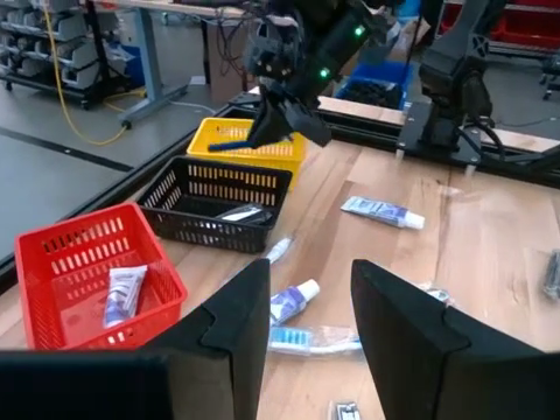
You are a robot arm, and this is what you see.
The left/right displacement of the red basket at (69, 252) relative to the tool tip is 21.8 centimeters to the left.
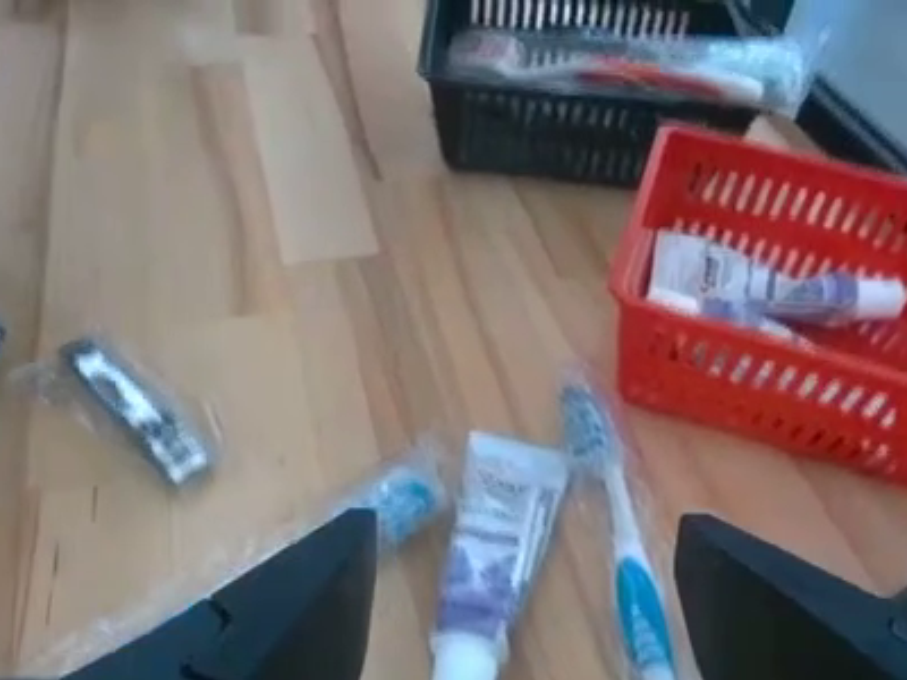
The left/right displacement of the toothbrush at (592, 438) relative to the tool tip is 3.0 centimeters to the right.
